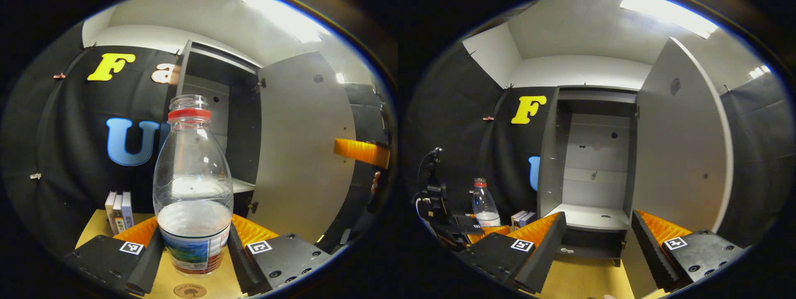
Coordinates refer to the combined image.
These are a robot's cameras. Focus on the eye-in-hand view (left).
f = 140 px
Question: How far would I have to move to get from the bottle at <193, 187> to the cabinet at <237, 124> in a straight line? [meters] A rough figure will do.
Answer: My estimate is 0.64 meters.

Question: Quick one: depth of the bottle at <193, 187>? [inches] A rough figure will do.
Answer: It's roughly 3 inches from the lens.

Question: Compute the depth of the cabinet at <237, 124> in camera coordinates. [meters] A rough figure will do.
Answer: Roughly 0.66 meters from the viewpoint.

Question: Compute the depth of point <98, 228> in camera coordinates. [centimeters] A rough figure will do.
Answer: 39 centimeters from the camera.

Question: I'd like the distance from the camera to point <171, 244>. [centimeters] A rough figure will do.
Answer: Around 8 centimeters.

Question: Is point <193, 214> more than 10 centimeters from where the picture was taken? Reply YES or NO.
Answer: NO

